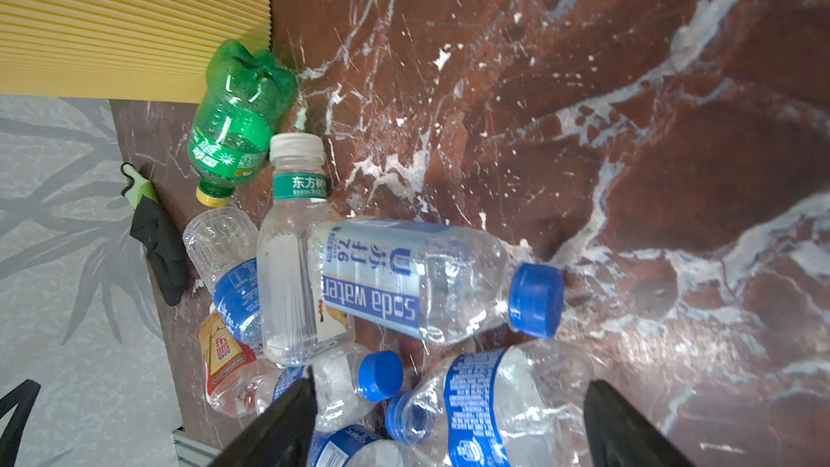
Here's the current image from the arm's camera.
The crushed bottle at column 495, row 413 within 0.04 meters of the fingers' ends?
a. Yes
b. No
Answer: b. No
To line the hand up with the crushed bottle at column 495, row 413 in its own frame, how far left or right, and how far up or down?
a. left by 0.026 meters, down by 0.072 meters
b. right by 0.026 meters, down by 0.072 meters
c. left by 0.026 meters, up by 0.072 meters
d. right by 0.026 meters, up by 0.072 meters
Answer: b. right by 0.026 meters, down by 0.072 meters
